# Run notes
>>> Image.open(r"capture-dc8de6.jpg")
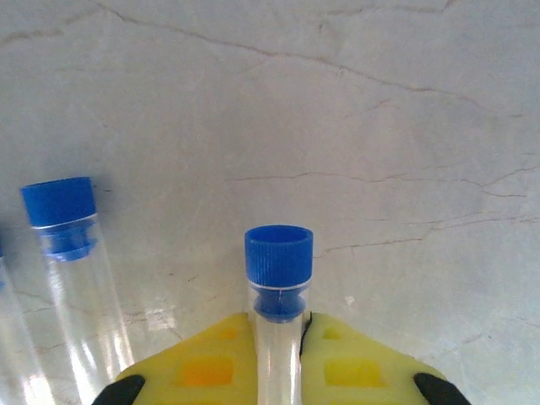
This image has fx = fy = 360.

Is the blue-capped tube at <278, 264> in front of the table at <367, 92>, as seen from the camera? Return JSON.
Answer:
{"result": true}
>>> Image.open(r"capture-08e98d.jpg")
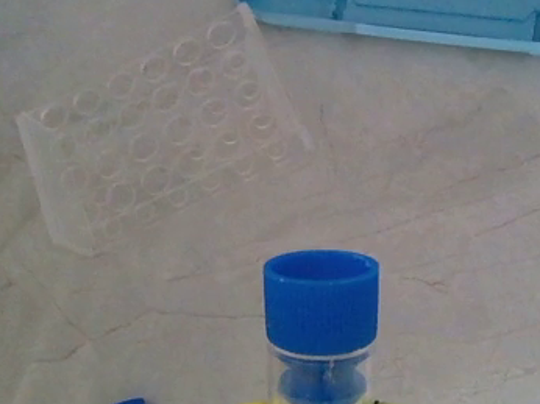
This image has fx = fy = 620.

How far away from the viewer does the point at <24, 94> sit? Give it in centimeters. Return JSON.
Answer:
{"result_cm": 37.0}
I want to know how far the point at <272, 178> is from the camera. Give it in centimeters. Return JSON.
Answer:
{"result_cm": 31.7}
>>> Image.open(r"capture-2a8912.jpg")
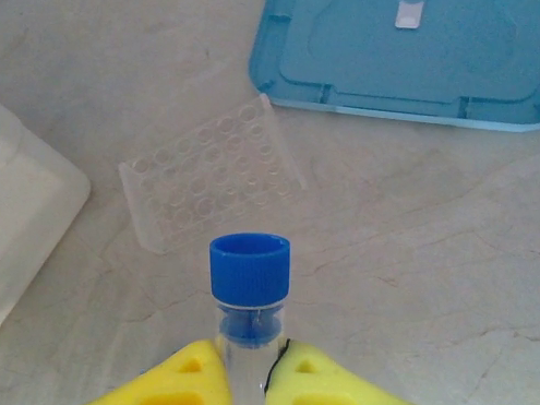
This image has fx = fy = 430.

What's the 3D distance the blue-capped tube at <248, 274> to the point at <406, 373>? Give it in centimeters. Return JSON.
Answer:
{"result_cm": 24.8}
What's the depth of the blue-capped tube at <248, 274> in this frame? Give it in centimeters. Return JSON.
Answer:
{"result_cm": 7.7}
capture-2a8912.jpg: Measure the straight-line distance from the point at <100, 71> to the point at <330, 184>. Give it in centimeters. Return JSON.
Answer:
{"result_cm": 26.5}
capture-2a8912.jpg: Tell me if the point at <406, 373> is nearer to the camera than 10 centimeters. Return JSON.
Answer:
{"result": false}
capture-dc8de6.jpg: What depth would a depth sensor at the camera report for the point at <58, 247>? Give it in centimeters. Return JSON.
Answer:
{"result_cm": 8.7}
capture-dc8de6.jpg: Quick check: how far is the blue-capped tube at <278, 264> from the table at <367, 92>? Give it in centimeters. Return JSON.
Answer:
{"result_cm": 5.4}
